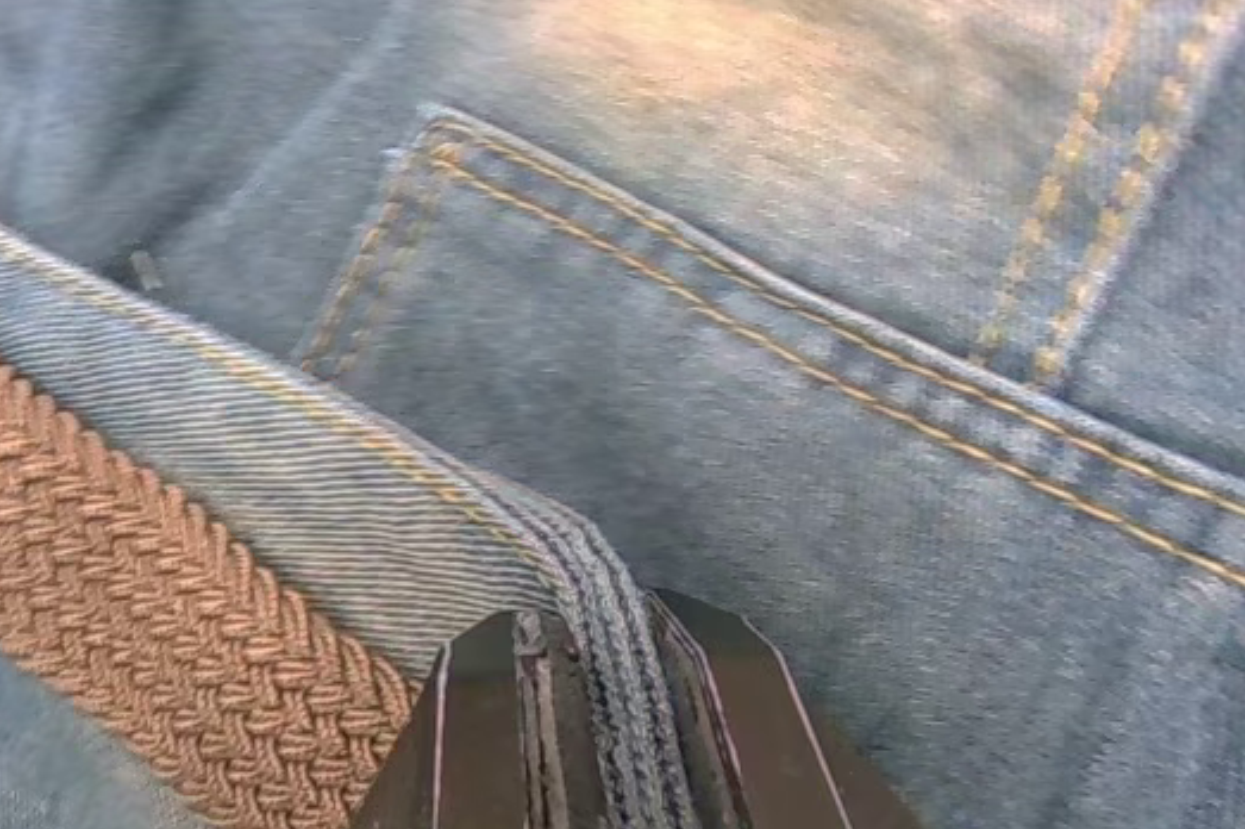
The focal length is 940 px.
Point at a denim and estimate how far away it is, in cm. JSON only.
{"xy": [872, 301], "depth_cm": 10.9}
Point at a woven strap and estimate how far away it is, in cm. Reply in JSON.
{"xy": [72, 561], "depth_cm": 11.1}
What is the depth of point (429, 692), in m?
0.07
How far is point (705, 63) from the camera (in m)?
0.12
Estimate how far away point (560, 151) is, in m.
0.12
